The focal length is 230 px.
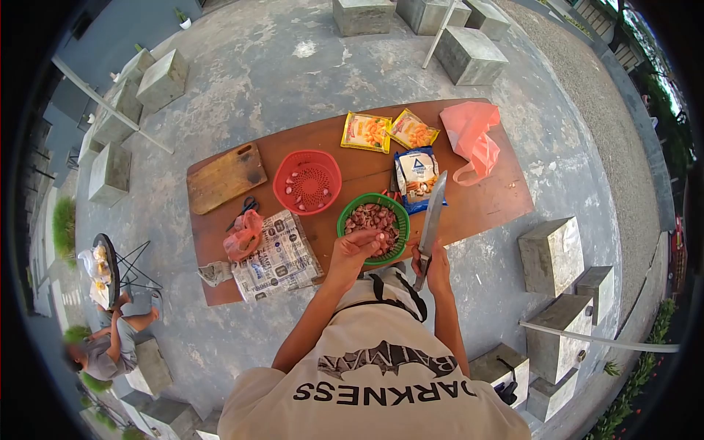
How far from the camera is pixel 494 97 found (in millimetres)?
1777

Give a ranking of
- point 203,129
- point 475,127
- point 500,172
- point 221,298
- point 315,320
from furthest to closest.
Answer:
1. point 203,129
2. point 500,172
3. point 221,298
4. point 475,127
5. point 315,320

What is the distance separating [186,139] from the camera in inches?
61.12

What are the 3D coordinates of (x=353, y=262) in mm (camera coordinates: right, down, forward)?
(-10, 84, 405)

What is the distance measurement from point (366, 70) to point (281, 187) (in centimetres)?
156.1

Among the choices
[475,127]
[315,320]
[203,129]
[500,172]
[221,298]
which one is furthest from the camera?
[203,129]

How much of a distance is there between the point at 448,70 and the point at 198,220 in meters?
2.344

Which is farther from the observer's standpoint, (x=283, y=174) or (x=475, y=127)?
(x=283, y=174)

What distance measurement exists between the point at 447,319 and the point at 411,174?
512mm

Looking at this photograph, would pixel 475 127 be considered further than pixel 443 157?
No

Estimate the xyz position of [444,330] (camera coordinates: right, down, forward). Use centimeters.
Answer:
(17.9, 23.7, 40.3)

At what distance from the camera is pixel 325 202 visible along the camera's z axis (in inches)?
31.17

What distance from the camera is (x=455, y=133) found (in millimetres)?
797

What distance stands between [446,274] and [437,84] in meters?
1.985

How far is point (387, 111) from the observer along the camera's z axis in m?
0.846

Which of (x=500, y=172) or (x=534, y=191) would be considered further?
(x=534, y=191)

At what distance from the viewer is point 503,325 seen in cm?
149.8

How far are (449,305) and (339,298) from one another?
22.6 centimetres

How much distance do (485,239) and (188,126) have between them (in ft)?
9.291

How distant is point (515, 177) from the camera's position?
85.2cm

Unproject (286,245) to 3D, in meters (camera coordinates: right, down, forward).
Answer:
(-0.243, 0.096, 0.730)

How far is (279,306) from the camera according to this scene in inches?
55.20

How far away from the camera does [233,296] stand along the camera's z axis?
767mm
